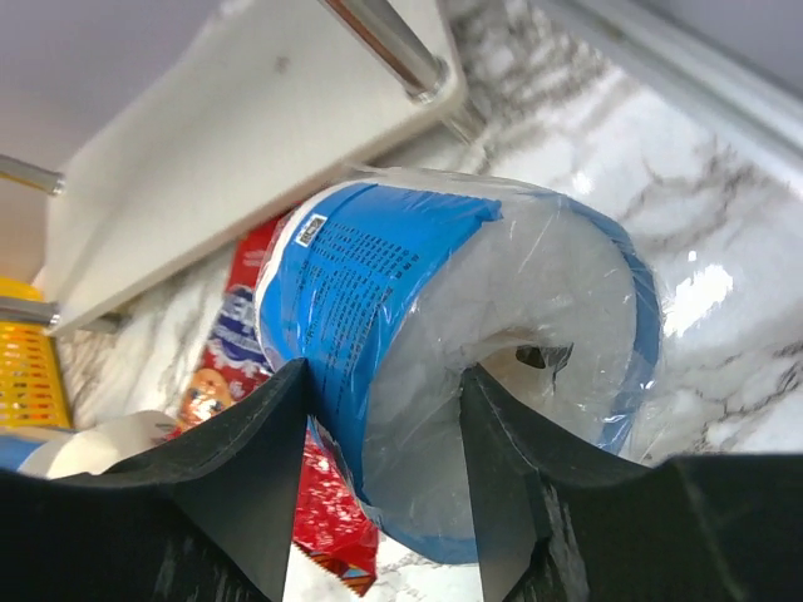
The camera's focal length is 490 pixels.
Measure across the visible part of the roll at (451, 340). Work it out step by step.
True size ≈ 10.4 cm
Edges: (318, 426), (623, 231)
Size in pixels = √((623 − 318)² + (426 − 231)²) = 362 px
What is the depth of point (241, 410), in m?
0.10
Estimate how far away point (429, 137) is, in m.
0.37
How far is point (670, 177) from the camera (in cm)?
27.8
